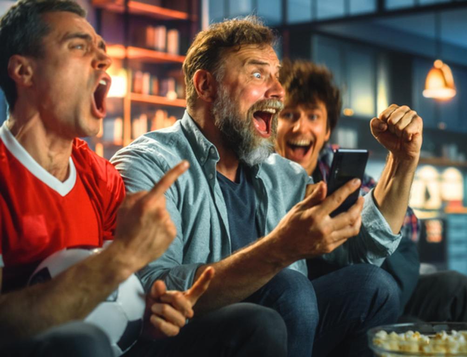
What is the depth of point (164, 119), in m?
5.645
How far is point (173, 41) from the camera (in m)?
5.863
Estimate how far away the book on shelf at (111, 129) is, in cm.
547.3
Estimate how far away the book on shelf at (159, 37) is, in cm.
578.1
